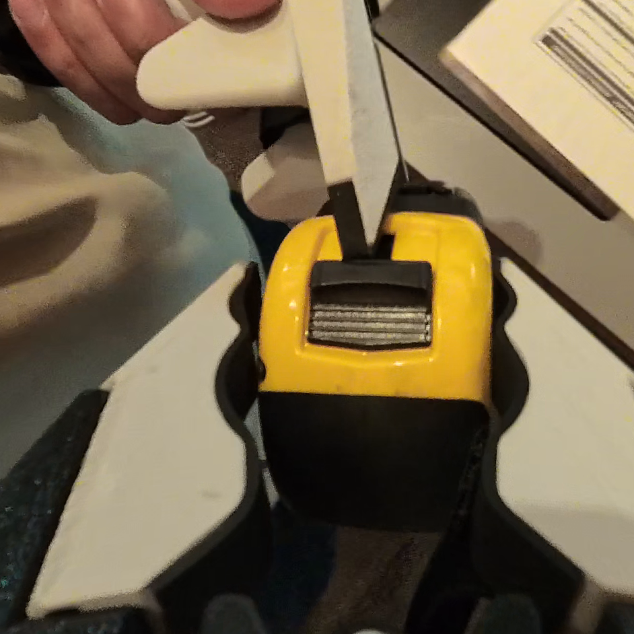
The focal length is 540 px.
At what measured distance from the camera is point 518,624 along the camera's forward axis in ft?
0.182

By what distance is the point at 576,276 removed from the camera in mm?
408

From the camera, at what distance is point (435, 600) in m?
0.477

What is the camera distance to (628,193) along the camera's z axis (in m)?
0.404

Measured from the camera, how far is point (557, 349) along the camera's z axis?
0.094 m

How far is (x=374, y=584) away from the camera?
1.226 metres

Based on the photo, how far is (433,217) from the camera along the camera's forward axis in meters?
0.118

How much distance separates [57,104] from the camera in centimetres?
24.7
